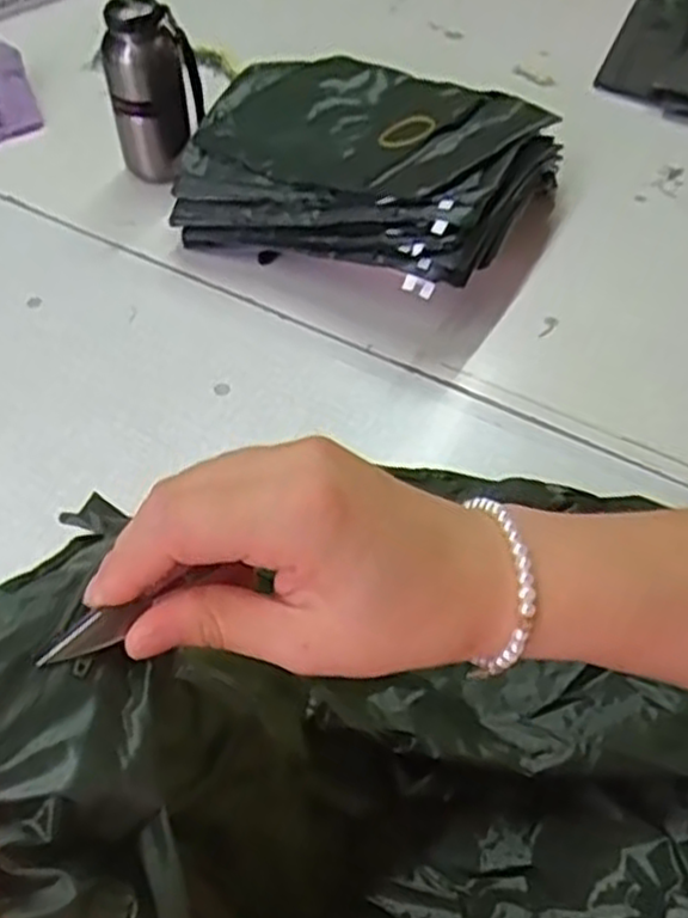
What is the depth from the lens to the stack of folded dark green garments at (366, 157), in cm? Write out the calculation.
Opposite edges: (193, 134), (552, 188)
Physical span across the view ≈ 36.8 cm
Apparent span = √((552 − 193)² + (188 − 134)²) = 363 px
Focal length ≈ 860 px
Depth = focal length × physical span ÷ apparent span = 860 × 36.8 ÷ 363 = 87.2 cm
